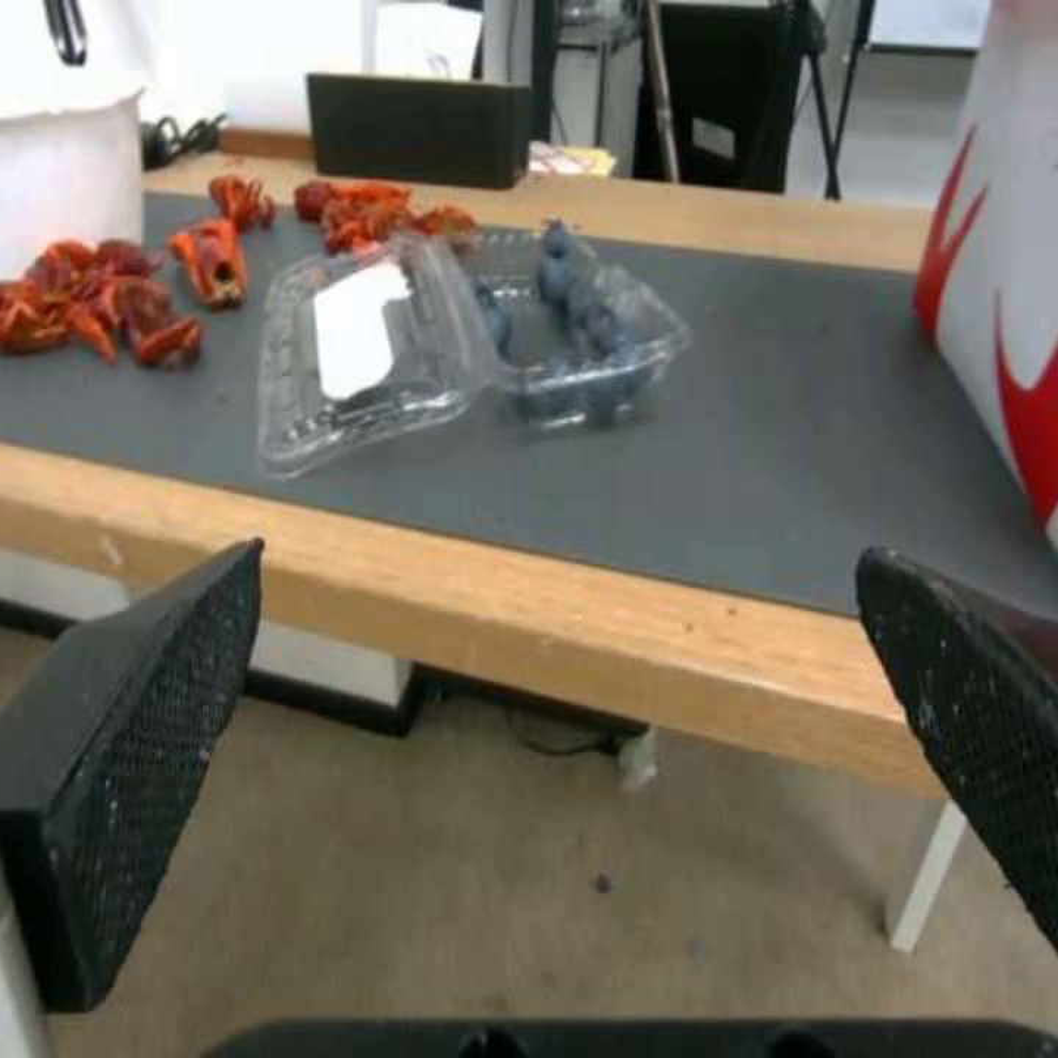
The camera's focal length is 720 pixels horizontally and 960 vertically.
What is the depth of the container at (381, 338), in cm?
36.5
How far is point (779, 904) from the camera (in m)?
1.084
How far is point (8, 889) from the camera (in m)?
0.068
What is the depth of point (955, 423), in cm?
36.2
